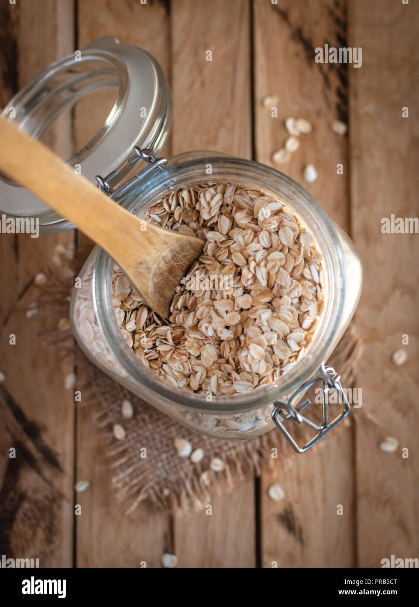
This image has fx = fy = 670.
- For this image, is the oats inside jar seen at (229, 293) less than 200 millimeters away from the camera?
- No.
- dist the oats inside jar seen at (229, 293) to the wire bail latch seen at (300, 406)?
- 60 millimeters.
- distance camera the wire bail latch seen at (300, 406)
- 300 millimeters.
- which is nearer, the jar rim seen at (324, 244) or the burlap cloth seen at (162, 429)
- The jar rim.
